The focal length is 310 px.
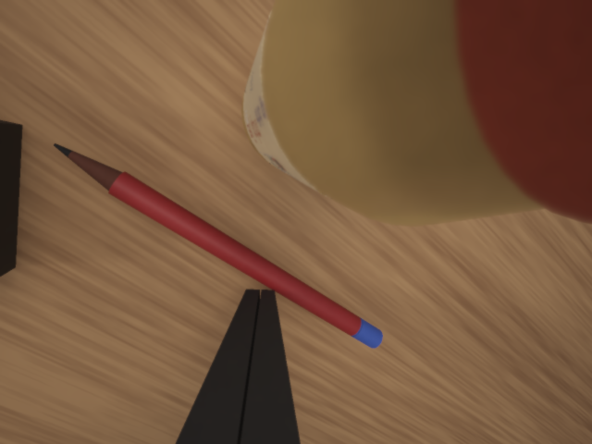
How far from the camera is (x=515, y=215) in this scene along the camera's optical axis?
0.149m

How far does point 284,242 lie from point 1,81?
0.105 metres

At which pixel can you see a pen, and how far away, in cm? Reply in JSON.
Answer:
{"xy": [224, 247], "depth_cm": 11.4}

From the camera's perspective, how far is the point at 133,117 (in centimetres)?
10.5

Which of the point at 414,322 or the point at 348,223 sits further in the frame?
the point at 414,322

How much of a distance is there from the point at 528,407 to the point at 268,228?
195 mm

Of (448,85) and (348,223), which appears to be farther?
(348,223)

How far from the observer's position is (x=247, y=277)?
5.05 inches

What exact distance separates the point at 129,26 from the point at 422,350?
18.2 centimetres

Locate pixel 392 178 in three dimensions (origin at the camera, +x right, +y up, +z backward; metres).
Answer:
(0.009, 0.004, -0.030)

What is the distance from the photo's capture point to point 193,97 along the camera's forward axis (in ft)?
0.353

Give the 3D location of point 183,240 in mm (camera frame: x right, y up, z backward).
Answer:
(-43, -7, -119)

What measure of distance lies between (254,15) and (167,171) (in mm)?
61

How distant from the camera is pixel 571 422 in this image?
19.9 cm

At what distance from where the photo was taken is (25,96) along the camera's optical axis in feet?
0.320

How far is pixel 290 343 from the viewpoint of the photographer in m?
0.141

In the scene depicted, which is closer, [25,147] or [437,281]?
[25,147]

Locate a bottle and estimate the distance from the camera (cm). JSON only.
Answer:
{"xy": [413, 114], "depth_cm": 2.3}

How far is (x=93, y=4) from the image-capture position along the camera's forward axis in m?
0.095
